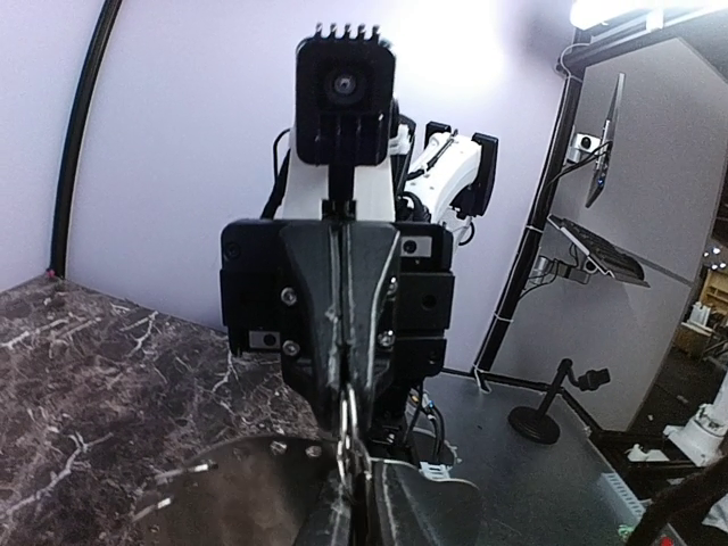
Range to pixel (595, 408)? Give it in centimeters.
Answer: It's about 110.9 centimeters away.
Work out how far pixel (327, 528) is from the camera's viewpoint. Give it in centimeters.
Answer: Its depth is about 6.4 centimeters.
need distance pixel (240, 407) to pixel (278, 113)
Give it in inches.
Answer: Estimated: 20.9 inches.
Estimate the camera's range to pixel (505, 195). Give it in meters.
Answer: 0.746 meters or so.
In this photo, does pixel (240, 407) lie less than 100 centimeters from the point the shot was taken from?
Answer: Yes.
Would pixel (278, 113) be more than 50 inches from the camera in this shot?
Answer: No.
